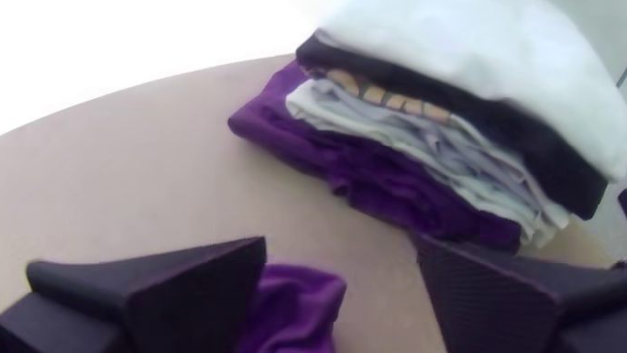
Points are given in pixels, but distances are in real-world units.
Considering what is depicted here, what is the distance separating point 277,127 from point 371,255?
5.60 inches

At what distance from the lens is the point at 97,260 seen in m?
0.21

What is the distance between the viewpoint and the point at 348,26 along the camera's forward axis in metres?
0.23

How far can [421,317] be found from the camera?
0.23 m

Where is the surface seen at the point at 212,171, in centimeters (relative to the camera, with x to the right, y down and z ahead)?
(-9.6, -0.4, 29.0)

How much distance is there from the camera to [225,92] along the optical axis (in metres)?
0.38

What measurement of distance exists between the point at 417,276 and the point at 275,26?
50.3cm

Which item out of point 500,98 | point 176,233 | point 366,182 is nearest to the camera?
point 500,98

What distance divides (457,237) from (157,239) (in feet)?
0.86

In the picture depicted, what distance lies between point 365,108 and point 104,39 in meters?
0.41

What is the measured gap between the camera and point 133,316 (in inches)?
1.83

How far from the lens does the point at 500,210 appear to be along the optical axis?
0.25 metres

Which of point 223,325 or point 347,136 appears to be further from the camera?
point 347,136

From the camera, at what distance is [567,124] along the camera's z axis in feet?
0.57

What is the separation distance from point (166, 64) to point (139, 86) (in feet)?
0.42

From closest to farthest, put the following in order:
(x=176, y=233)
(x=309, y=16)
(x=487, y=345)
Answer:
(x=487, y=345)
(x=176, y=233)
(x=309, y=16)

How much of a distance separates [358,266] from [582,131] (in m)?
0.21

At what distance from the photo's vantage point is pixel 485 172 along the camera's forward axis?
0.823 feet

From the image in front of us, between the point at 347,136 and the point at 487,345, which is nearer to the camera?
the point at 487,345

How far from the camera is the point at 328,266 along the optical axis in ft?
0.82

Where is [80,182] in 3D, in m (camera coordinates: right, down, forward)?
(-0.227, 0.009, 0.246)

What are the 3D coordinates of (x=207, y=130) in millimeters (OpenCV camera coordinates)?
(-115, -48, 326)

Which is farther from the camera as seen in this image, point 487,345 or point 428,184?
point 428,184
